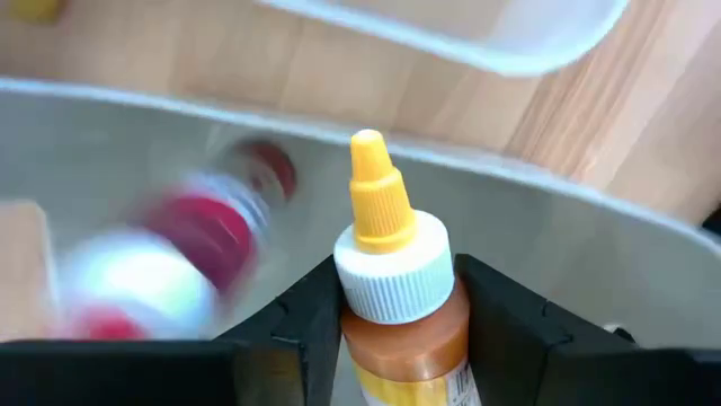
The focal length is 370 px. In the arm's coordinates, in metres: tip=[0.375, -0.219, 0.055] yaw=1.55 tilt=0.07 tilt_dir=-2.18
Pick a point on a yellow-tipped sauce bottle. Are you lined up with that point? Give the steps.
Yellow-tipped sauce bottle: pixel (393, 281)
Going straight down, the gripper lands at: (397, 270)
Error right in the picture ~ -0.001 m
Error up in the picture ~ 0.013 m (as if seen from straight overhead; perspective puts the point's pixel below the landing spot)
Picture right, in the arm's axes = (cos(yaw), sin(yaw)) = (cos(1.55), sin(1.55)) = (0.021, 1.000)
Picture up, in the arm's axes = (-sin(yaw), cos(yaw)) = (-1.000, 0.021)
Move = error right * picture right + error up * picture up = -0.001 * (0.021, 1.000) + 0.013 * (-1.000, 0.021) = (-0.013, -0.001) m
New position = tip + move = (0.375, -0.219) + (-0.013, -0.001) = (0.362, -0.220) m
Distance to move = sqrt((-0.013)**2 + (-0.001)**2) = 0.013 m
Lined up (within 0.02 m)? 0.013 < 0.02, so yes
